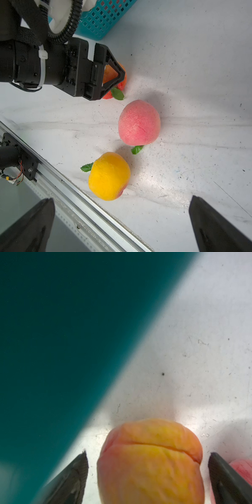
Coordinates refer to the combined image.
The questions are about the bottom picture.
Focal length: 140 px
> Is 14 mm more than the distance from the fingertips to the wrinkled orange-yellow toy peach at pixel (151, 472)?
no
